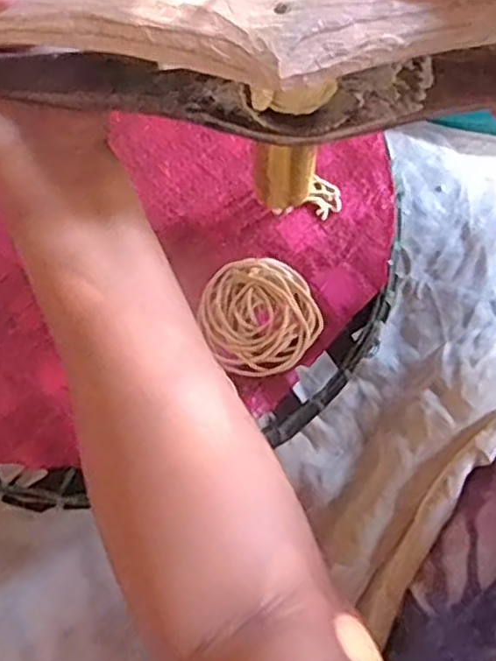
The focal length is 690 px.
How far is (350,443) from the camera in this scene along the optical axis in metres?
0.474

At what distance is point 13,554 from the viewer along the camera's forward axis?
1.592ft

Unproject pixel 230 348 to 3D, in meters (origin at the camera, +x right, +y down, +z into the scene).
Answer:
(-0.010, 0.009, 0.401)

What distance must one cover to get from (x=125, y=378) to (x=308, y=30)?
0.159 meters

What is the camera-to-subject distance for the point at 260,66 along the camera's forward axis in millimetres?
249

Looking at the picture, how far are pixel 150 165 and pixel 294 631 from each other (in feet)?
0.926

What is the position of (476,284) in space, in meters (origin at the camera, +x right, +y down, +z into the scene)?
(0.156, -0.032, 0.463)

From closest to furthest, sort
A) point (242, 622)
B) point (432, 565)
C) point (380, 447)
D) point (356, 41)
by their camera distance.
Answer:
1. point (356, 41)
2. point (242, 622)
3. point (432, 565)
4. point (380, 447)

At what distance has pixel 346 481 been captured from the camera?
0.462m

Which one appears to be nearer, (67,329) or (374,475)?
(67,329)

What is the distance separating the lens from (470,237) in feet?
1.577

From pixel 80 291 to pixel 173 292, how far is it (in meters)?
0.043

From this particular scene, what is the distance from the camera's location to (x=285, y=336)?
15.79 inches

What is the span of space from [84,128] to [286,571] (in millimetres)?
209

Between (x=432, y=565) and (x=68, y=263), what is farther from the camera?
(x=432, y=565)

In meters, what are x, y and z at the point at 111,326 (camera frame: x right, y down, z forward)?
(-0.058, -0.002, 0.298)

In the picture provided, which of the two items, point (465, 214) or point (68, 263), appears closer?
point (68, 263)

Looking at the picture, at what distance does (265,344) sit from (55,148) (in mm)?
165

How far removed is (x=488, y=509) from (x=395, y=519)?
56mm

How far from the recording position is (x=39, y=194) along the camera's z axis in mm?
298

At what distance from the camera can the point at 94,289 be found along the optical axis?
0.299 m

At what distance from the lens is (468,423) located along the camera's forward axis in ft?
1.418

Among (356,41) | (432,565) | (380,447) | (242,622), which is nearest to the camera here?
(356,41)
